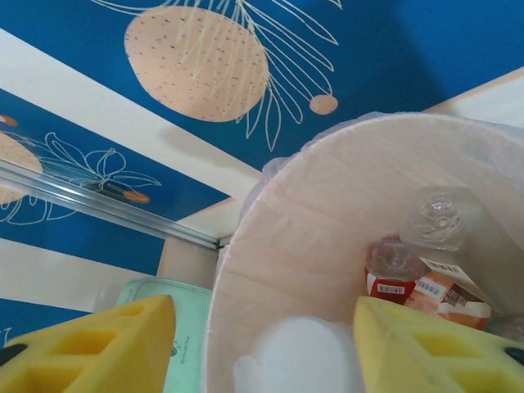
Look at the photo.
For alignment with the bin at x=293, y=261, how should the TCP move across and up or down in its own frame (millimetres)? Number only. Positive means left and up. (-30, -132)
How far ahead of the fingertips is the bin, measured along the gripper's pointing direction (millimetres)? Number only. 192
